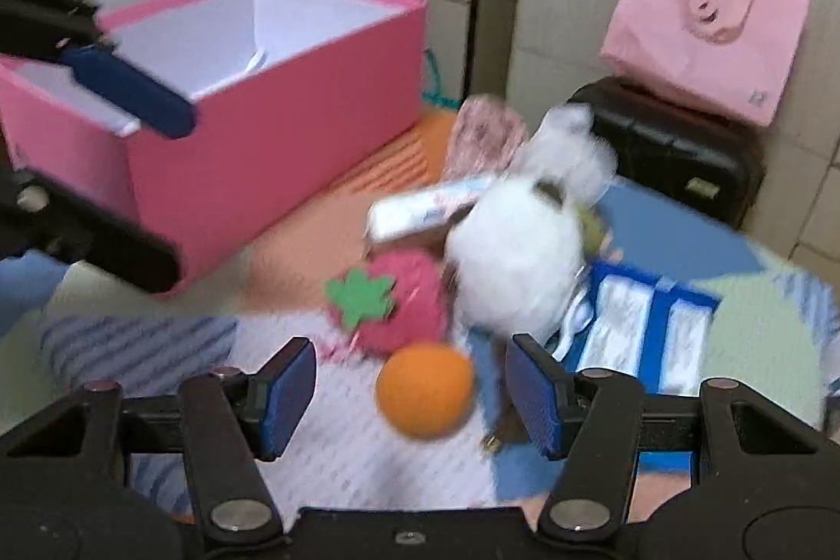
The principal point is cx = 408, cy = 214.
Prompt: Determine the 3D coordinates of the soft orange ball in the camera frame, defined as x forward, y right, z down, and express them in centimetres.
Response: 23.3, 0.6, 7.0

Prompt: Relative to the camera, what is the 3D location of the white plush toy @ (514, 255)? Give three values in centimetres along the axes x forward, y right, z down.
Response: 27.1, 5.0, 1.6

